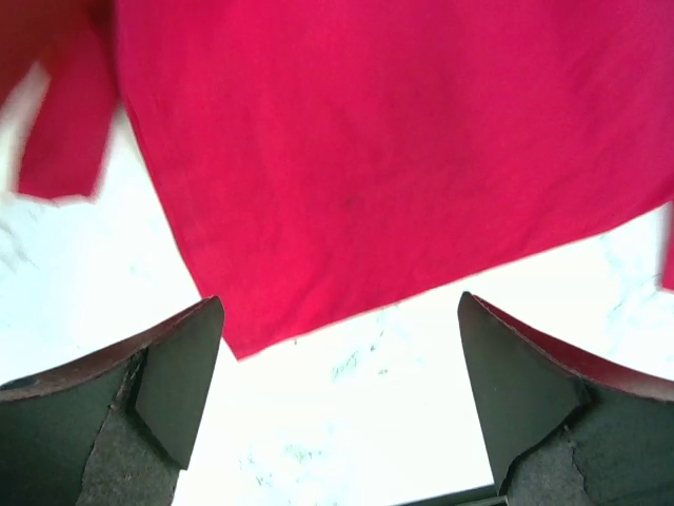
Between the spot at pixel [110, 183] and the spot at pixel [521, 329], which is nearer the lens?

the spot at pixel [521, 329]

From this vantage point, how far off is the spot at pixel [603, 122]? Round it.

approximately 35 centimeters

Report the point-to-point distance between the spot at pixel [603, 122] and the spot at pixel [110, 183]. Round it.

approximately 42 centimeters

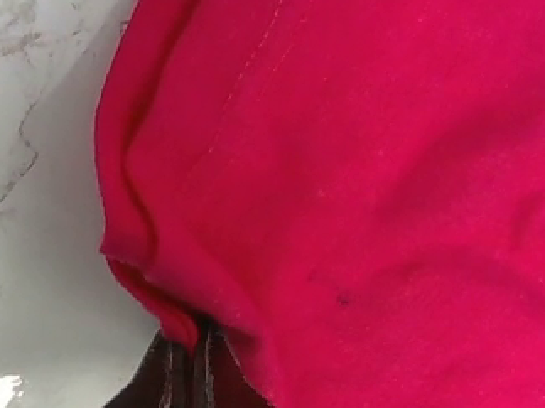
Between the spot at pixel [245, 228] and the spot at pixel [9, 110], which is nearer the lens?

the spot at pixel [9, 110]

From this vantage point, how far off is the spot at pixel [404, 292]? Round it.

approximately 17 centimeters

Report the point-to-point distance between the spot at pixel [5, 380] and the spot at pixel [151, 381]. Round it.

approximately 5 centimeters

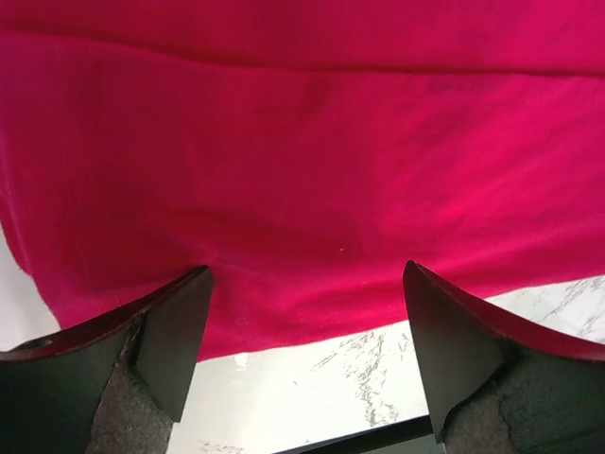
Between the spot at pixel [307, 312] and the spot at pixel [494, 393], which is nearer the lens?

the spot at pixel [494, 393]

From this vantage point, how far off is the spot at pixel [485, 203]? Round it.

approximately 18 centimeters

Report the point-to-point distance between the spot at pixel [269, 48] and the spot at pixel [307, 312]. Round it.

approximately 12 centimeters

